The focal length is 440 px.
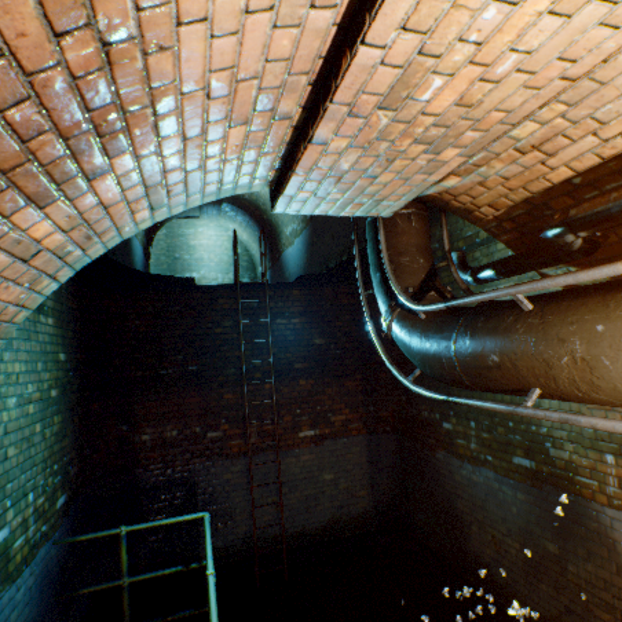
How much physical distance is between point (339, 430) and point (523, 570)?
138 inches

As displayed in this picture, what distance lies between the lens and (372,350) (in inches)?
295

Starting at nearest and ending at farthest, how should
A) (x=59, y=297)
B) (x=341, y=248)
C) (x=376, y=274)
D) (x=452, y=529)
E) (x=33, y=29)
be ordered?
(x=33, y=29) → (x=376, y=274) → (x=59, y=297) → (x=452, y=529) → (x=341, y=248)

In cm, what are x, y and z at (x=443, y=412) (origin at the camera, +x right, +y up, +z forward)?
(186, -141, 590)

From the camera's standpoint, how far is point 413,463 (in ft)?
22.4

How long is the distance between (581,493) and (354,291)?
4719 mm

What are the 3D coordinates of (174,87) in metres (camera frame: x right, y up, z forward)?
(-0.41, 0.68, 1.41)

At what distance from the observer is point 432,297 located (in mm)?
2811

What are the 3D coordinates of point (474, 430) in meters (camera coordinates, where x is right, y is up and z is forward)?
(2.03, -1.48, 5.23)

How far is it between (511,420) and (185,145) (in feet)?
14.0

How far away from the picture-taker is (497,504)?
4831 millimetres

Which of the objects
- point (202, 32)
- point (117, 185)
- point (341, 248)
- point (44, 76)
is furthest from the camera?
point (341, 248)

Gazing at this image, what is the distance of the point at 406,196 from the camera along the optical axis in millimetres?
2609

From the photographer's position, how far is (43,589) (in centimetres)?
406

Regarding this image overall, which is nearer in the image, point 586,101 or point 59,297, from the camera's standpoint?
point 586,101

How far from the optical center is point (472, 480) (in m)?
5.29

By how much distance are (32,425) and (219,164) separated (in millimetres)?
3299

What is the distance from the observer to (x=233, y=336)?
7.09 meters

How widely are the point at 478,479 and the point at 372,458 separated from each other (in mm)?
2461

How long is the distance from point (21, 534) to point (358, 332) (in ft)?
17.0

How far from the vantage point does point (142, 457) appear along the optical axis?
657 cm

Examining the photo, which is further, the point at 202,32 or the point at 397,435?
the point at 397,435

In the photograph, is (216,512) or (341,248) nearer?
(216,512)
